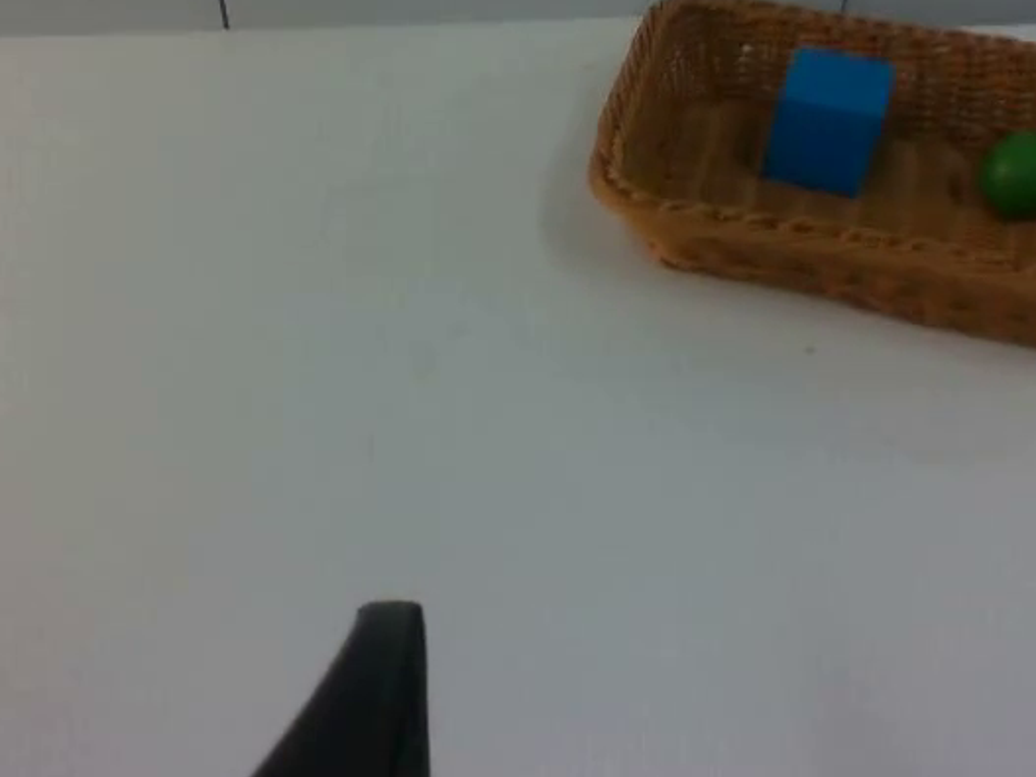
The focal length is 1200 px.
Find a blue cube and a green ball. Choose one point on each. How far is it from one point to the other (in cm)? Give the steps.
Blue cube: at (836, 93), depth: about 59.4 cm
Green ball: at (1023, 178), depth: about 58.6 cm
Gap in the image plane: about 9.7 cm
Depth gap = 59.4 - 58.6 = 0.8 cm
Total distance = sqrt(gap in the image plane^2 + depth gap^2) = sqrt(9.7^2 + 0.8^2) = 9.7 cm
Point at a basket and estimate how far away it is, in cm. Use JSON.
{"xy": [915, 250], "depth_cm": 52.6}
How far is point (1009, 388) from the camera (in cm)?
55.0
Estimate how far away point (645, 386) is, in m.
0.552
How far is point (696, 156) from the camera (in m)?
0.648
